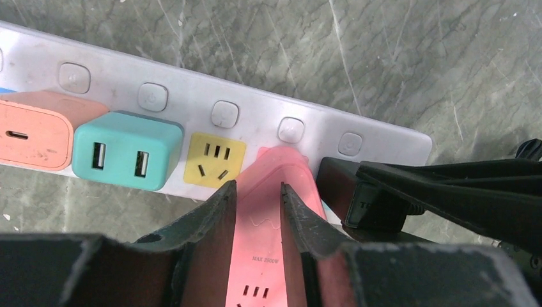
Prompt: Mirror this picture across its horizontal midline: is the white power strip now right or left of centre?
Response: left

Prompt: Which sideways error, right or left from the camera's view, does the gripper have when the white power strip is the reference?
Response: right

